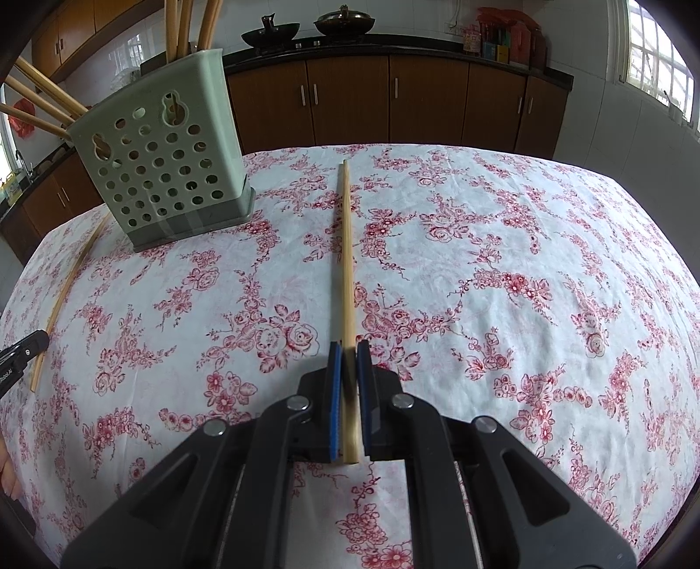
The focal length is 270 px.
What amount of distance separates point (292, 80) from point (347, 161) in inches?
42.66

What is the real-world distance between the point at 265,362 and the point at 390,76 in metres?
1.34

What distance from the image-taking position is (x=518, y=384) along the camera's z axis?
0.11 metres

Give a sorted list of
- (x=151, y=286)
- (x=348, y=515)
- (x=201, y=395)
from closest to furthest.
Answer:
(x=348, y=515), (x=201, y=395), (x=151, y=286)

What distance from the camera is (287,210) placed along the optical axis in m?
0.21

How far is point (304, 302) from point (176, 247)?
0.14 metres

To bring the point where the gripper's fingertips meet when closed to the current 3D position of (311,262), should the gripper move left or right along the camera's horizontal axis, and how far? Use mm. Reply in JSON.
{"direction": "left", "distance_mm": 25}

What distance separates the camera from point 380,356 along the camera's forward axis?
5.15 inches

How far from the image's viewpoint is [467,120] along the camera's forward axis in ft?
3.75

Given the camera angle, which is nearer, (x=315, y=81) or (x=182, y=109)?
(x=182, y=109)

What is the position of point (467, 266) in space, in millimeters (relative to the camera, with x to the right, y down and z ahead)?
(80, -13, 168)

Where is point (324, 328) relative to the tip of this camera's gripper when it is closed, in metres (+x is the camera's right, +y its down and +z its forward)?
(-0.014, -0.014, 0.013)

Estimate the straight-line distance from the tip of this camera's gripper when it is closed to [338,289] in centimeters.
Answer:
4.6

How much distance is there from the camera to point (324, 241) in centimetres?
18.8

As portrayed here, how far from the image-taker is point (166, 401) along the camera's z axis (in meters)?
0.11

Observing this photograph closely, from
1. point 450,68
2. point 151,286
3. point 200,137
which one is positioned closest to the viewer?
point 200,137

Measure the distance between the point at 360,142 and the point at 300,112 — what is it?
345mm

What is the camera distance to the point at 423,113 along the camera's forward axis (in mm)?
1123

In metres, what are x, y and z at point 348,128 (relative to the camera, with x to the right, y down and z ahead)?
(0.000, -0.784, 1.177)

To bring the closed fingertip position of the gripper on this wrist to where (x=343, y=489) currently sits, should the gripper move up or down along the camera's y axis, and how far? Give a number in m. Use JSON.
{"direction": "down", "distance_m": 0.050}

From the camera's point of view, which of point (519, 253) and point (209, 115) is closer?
point (209, 115)

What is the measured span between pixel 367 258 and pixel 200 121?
0.15 m

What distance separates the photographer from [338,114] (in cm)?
111.5

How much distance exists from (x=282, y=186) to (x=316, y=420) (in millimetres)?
223

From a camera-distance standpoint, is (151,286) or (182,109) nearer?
(182,109)

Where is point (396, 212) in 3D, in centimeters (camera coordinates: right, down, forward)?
(3.8, -5.8, 20.8)

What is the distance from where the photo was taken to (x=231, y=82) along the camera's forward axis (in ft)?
2.94
